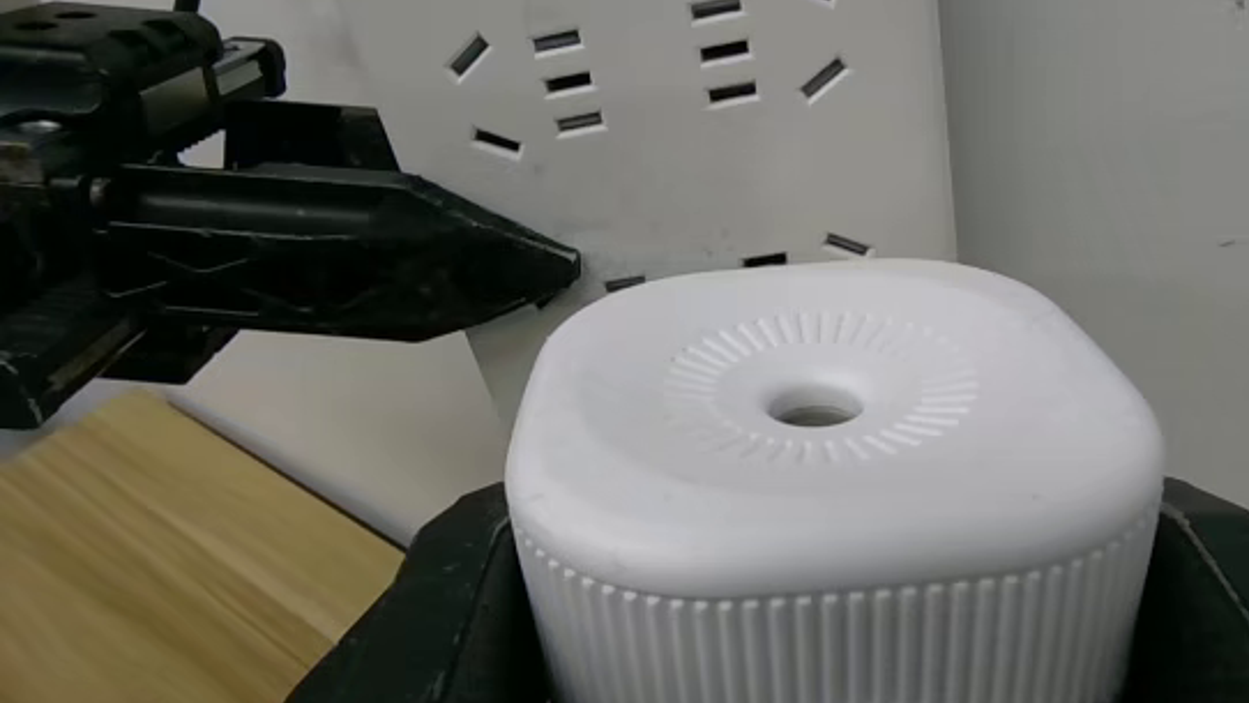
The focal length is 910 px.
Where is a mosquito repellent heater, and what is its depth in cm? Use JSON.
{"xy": [830, 581], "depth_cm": 6.3}
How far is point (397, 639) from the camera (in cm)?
6.7
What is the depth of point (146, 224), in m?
0.13
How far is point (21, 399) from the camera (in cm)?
12.0
